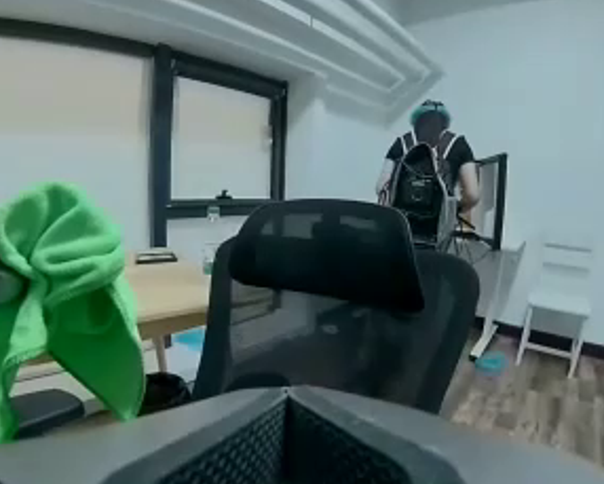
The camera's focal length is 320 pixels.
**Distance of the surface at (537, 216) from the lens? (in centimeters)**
It's about 199.8 centimeters away.

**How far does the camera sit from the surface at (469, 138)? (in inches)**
89.6 inches or so.

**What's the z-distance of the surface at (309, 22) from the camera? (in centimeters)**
Roughly 163.0 centimeters from the viewpoint.

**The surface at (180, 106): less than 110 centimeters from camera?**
No

